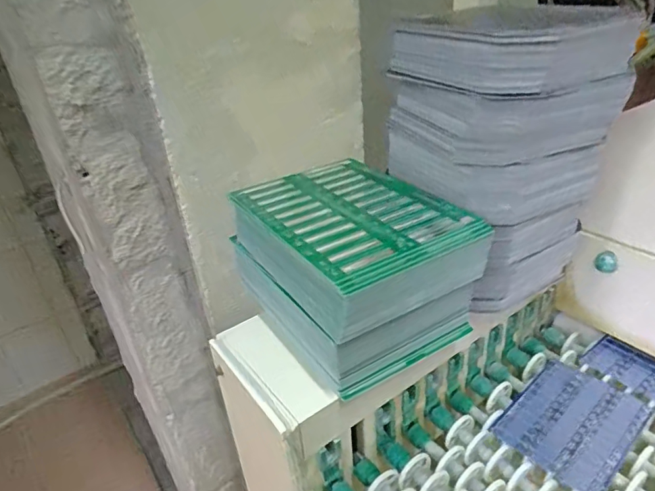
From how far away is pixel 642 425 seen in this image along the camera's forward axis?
0.477m

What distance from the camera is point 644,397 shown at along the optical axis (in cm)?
51.0

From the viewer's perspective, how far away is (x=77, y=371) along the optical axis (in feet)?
7.091

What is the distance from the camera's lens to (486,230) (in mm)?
409

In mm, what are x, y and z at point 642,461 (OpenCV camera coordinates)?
(304, 208, 453)

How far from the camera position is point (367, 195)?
1.569 feet

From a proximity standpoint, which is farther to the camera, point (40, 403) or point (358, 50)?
point (40, 403)

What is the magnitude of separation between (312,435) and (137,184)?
437 millimetres

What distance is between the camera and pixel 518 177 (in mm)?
415

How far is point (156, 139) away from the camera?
2.131 ft

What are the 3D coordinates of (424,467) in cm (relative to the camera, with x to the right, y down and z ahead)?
(9.9, 22.8, 47.9)

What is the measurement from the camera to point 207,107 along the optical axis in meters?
0.665

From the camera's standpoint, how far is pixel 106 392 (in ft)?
6.598

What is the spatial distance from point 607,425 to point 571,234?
0.198 metres

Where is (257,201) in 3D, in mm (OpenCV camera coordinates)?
(-74, -46, 500)

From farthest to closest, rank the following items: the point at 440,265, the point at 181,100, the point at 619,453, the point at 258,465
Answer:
the point at 258,465 → the point at 181,100 → the point at 619,453 → the point at 440,265

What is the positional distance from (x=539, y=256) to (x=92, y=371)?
216.1cm

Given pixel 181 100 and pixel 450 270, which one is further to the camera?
pixel 181 100

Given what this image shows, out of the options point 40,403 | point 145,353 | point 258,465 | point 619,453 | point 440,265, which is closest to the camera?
point 440,265

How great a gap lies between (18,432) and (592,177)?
2276 mm

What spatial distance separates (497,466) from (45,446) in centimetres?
201.5

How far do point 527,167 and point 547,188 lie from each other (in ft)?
0.140

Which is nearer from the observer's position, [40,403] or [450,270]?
[450,270]
